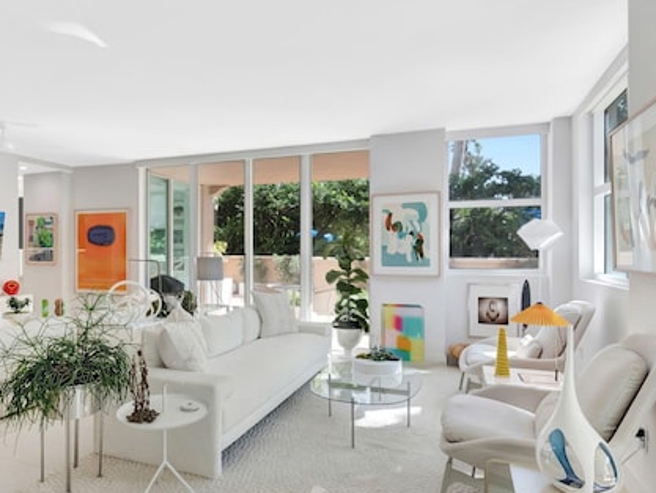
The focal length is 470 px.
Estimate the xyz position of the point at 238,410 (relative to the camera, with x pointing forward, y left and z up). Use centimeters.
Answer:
(275, 55, -100)

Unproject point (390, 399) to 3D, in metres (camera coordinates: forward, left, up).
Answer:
(3.07, -0.40, -1.00)

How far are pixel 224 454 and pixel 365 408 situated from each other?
135 cm

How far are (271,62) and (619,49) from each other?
2485mm

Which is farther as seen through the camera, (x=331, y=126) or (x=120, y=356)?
(x=331, y=126)

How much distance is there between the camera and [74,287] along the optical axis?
7093 millimetres

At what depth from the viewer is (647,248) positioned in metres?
2.39

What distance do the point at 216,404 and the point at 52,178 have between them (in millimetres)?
6411

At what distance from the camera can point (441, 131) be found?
18.5ft

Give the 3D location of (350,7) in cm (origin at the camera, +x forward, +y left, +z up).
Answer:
(289, -11, 139)

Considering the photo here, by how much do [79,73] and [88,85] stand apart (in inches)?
11.0

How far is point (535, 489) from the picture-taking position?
1.70 metres

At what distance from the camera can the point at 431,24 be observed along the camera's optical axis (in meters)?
3.15

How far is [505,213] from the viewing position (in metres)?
5.72

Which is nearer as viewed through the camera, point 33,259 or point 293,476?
point 293,476

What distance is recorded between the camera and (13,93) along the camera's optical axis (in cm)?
395

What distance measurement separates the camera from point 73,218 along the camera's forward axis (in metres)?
7.20

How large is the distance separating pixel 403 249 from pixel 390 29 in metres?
2.90

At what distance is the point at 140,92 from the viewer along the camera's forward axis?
161 inches

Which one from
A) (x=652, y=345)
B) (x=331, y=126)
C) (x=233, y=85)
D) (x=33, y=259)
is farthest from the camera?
(x=33, y=259)

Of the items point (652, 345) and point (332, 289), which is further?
point (332, 289)

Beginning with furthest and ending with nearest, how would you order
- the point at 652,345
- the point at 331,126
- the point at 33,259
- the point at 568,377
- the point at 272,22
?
the point at 33,259
the point at 331,126
the point at 272,22
the point at 652,345
the point at 568,377

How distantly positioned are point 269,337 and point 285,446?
1.56 metres
